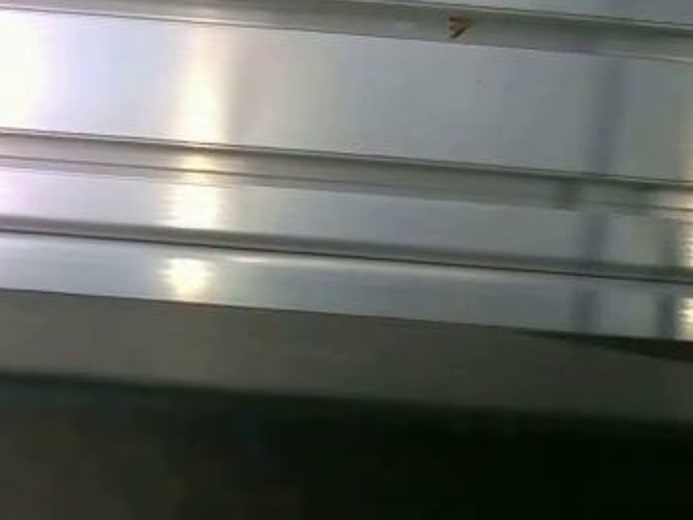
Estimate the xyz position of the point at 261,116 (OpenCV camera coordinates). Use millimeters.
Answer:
(-22, -37, 209)

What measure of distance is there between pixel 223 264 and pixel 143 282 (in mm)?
21

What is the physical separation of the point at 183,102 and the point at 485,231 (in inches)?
3.38

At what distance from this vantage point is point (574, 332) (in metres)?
0.205

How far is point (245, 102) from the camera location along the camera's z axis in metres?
0.209

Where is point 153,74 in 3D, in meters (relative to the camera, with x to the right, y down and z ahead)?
(-0.050, -0.048, 0.211)

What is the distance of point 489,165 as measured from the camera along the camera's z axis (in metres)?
0.206

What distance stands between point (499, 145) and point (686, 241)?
5.6 centimetres

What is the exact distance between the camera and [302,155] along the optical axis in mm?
209

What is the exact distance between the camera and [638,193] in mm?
205

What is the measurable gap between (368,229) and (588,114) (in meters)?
0.065

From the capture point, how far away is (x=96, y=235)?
213 millimetres

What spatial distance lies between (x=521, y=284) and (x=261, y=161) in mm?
76

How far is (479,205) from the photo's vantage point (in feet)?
0.679

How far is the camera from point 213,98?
21.0 cm

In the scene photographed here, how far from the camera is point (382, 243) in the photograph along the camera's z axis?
20.9cm

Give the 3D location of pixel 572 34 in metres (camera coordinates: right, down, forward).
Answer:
(0.060, -0.059, 0.205)

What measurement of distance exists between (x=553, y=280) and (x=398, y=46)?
0.242 feet
